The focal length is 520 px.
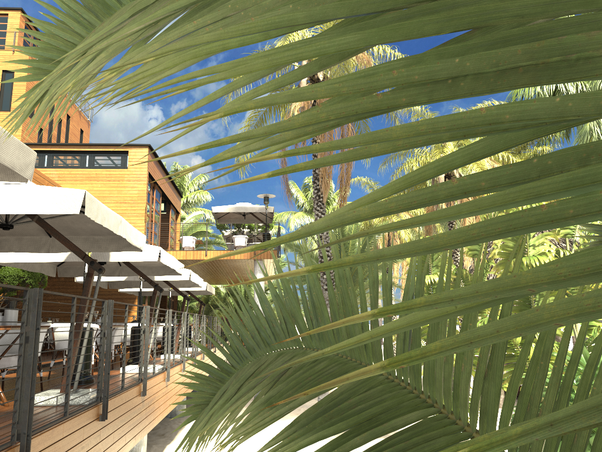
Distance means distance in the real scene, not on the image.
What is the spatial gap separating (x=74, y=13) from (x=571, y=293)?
7767 millimetres

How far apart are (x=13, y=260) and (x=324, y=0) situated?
27.2 feet

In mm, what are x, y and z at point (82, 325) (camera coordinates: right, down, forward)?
(-2248, 1128, 5366)

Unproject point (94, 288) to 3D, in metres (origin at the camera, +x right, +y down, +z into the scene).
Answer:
(-6.98, 2.43, 17.61)

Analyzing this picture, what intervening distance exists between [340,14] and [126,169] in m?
19.2

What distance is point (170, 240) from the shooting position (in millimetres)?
23942

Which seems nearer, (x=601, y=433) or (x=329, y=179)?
(x=601, y=433)

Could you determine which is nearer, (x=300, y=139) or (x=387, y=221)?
(x=300, y=139)

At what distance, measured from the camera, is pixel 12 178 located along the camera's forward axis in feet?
11.3

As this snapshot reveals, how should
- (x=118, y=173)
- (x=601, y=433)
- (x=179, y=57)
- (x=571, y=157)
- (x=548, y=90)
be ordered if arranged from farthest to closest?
1. (x=548, y=90)
2. (x=118, y=173)
3. (x=601, y=433)
4. (x=179, y=57)
5. (x=571, y=157)

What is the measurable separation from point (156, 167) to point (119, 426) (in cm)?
1543

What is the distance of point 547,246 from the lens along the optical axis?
6.78m

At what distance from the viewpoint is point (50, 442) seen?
386 centimetres

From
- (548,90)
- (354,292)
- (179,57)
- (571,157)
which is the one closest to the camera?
(571,157)

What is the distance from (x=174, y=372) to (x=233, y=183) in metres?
9.71

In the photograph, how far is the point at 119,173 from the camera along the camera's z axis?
18.5 metres

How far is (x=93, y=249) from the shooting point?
671 centimetres

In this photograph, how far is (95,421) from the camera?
193 inches

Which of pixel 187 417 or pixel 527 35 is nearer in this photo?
pixel 527 35

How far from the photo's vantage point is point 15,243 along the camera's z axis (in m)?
6.65

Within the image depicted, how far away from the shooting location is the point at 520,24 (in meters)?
0.38

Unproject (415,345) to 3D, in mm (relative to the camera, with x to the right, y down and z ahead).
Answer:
(199, 225, 906)

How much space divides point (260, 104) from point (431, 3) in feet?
0.59
